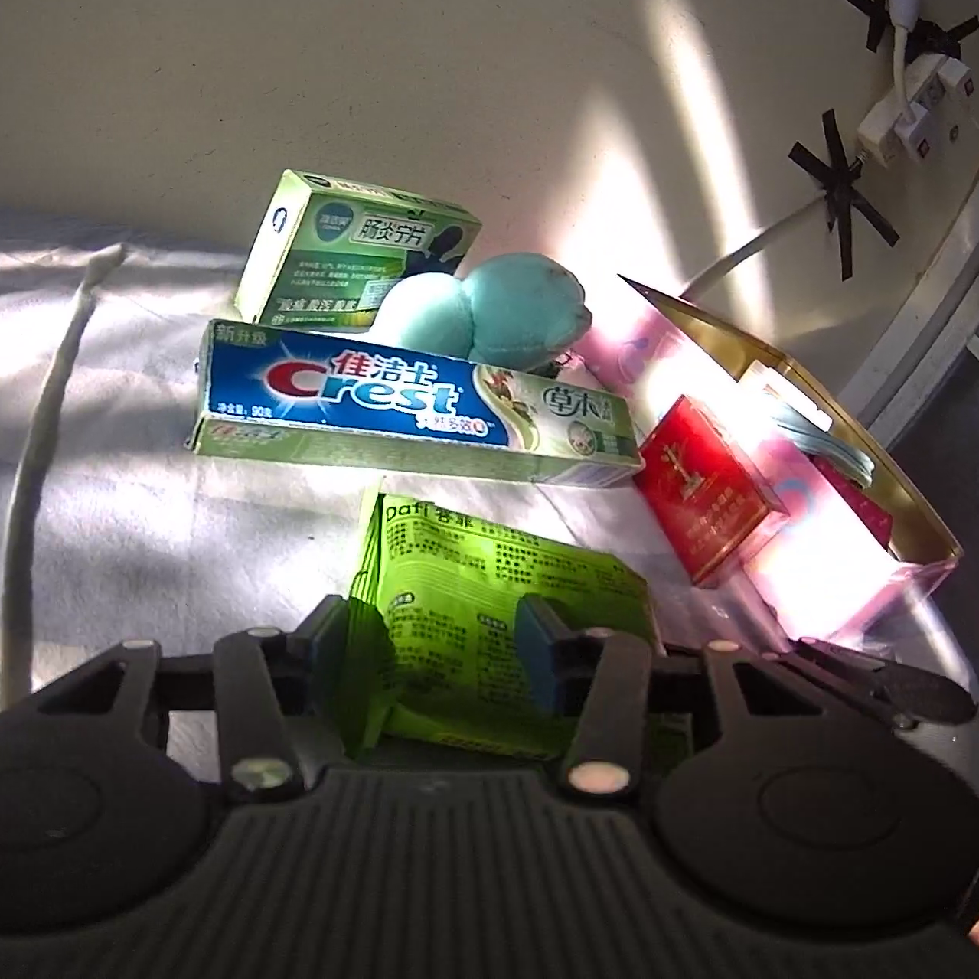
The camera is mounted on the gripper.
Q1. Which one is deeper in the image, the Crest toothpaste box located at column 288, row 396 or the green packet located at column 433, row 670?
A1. the Crest toothpaste box

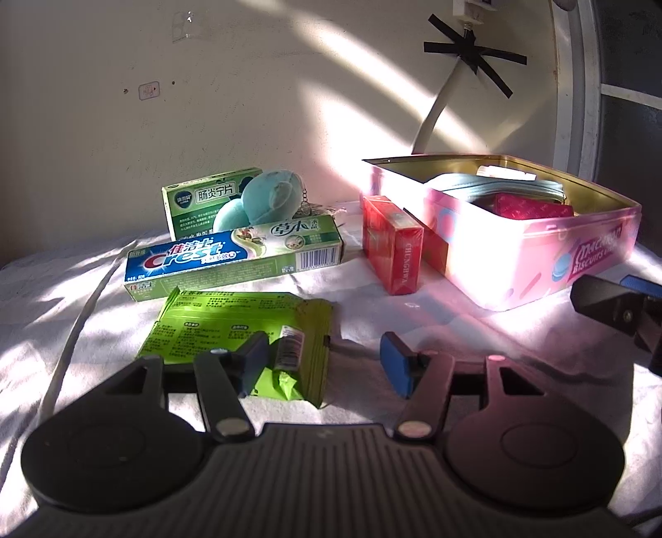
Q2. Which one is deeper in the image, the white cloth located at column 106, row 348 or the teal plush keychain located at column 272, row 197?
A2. the teal plush keychain

